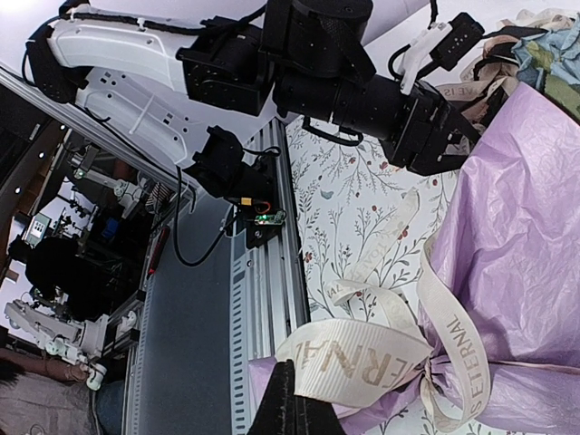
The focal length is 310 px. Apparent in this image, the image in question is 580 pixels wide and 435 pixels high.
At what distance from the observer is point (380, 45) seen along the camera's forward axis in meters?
0.49

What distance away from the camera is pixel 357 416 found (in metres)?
0.18

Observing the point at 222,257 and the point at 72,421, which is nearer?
the point at 222,257

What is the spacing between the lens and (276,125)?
2.096 feet

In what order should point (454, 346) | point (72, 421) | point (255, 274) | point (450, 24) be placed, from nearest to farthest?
1. point (454, 346)
2. point (450, 24)
3. point (255, 274)
4. point (72, 421)

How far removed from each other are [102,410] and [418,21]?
126.2 cm

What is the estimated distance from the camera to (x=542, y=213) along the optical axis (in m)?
0.16

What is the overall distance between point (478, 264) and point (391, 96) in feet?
0.49

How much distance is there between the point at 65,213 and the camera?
10.216ft

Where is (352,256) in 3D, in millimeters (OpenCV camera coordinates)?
(68, 46, 341)

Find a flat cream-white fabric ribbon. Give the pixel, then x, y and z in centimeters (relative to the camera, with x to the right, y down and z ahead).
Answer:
(362, 362), at (1.9, 3.9, 7.4)

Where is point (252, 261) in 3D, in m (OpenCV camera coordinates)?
(-0.060, 0.070, 0.469)

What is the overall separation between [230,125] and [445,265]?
1.933 feet

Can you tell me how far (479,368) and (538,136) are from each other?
0.500ft

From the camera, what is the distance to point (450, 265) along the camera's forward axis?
0.652 feet

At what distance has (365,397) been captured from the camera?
0.07 m

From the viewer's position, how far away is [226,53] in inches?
9.02

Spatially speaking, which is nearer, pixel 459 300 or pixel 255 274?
pixel 459 300
